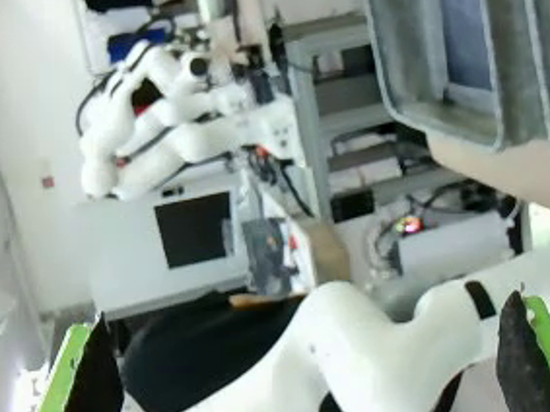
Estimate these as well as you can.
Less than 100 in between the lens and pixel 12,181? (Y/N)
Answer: N
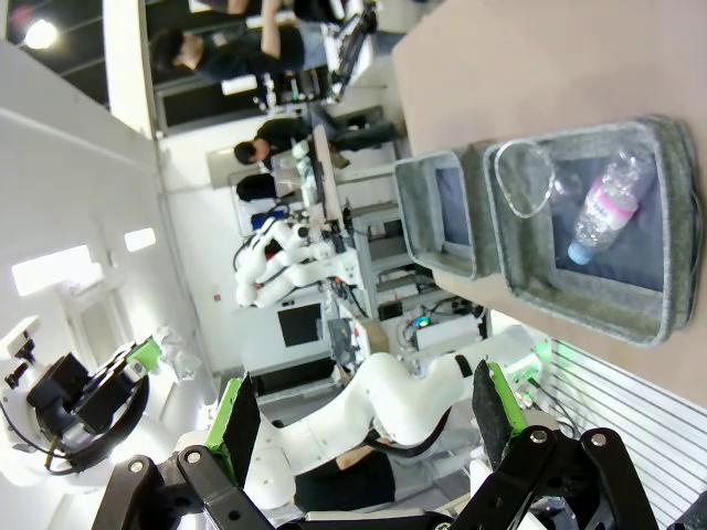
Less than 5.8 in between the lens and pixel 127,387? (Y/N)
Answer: N
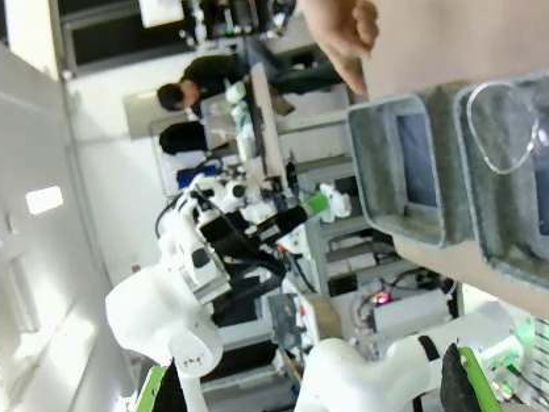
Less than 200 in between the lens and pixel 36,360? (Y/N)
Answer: Y
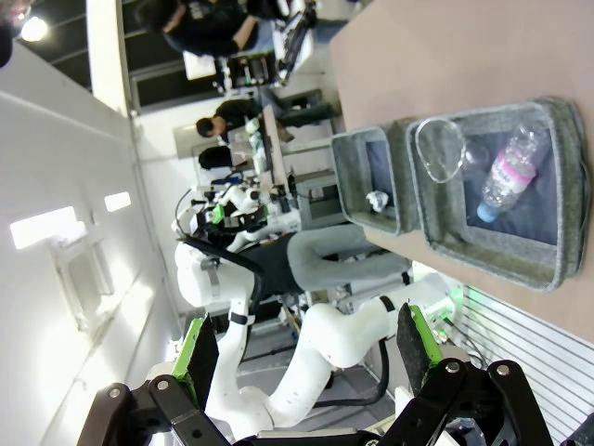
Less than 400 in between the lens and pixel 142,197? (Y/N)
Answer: Y
